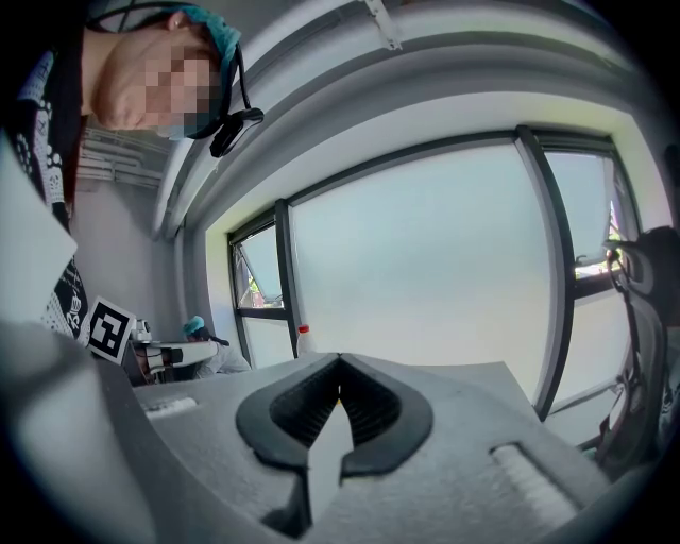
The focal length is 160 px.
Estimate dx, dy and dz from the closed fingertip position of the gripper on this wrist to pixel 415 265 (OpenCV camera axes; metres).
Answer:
(0.396, -0.095, 0.706)

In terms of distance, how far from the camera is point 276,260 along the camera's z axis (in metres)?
1.331

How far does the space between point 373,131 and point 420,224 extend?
52.5 centimetres

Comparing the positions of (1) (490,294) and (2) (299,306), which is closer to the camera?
(1) (490,294)

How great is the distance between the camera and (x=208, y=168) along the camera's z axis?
2.615 ft

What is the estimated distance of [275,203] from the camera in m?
1.154

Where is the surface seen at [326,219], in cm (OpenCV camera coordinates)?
(-11.0, -36.3, 105.3)

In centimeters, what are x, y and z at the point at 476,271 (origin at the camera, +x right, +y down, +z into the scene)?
(66.9, -0.8, 67.0)

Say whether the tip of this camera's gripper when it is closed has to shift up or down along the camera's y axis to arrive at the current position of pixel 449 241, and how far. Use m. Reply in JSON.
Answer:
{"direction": "up", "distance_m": 0.213}

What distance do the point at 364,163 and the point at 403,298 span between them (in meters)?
0.818

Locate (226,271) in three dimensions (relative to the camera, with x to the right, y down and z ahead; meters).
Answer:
(-1.314, -0.018, 1.591)

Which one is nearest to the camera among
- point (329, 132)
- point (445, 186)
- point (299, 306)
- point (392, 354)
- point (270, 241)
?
point (329, 132)

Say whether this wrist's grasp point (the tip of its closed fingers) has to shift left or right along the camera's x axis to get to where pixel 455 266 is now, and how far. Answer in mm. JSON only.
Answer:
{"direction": "right", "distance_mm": 576}

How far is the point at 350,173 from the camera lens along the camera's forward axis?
2.921 feet

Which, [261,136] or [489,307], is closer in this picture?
[489,307]

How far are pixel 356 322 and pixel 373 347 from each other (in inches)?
7.61

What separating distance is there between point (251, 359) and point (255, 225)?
155.8 cm

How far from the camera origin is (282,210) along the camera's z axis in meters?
1.130

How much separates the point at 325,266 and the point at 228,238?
1360 millimetres

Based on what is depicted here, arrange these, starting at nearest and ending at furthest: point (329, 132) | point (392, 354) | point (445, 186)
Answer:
1. point (329, 132)
2. point (445, 186)
3. point (392, 354)

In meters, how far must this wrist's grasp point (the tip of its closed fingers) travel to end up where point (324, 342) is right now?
1.109

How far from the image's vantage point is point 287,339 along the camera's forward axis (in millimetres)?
1287

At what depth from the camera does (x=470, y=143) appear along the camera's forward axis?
0.589m

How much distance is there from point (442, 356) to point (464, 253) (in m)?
0.571

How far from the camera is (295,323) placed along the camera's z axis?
1117 mm

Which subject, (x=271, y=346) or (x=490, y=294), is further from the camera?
(x=271, y=346)

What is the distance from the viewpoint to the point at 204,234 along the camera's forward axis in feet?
4.475
